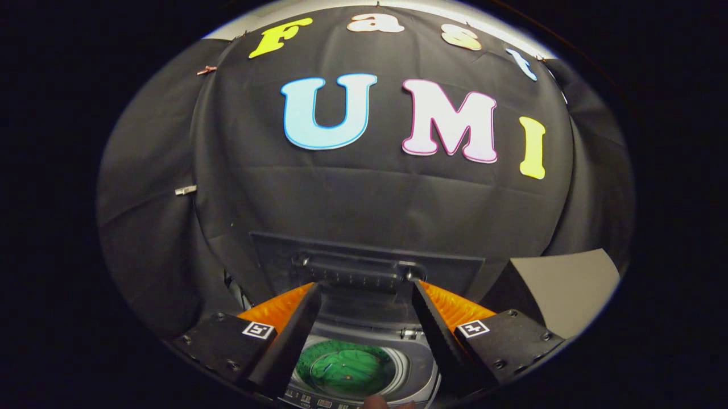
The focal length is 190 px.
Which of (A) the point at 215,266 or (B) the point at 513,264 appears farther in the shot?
(A) the point at 215,266

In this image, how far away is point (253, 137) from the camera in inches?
21.07

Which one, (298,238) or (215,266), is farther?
(215,266)

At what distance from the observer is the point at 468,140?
52.5 centimetres

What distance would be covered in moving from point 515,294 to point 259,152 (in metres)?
0.794

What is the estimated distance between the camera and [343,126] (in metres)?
0.524

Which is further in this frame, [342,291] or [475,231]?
[475,231]

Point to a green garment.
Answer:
(347, 366)

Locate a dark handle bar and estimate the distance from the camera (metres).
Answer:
[358, 267], 0.229 metres

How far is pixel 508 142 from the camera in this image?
1.668ft

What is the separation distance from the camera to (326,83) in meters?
0.469

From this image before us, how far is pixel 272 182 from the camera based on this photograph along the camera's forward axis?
1.925 ft

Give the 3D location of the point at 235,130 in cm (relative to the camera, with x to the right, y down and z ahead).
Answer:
(-53.4, -37.4, 52.8)

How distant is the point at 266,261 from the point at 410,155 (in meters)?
0.512

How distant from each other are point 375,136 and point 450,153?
0.251m

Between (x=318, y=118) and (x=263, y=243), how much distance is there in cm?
48.1

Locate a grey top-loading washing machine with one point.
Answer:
(414, 364)

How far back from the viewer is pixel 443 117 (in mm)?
502

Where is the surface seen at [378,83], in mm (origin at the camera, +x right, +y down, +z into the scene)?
(30, -481, 468)

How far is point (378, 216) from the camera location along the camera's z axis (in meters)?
0.619
